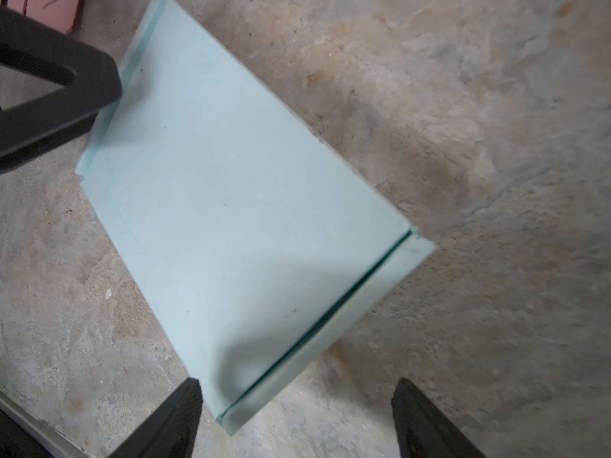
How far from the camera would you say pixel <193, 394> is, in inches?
3.2in
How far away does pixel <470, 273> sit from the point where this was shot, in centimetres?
10.5cm
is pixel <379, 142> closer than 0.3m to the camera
yes
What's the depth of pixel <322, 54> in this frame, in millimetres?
135mm
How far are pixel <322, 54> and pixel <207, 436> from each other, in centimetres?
21.2cm
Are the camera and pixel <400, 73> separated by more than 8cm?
yes
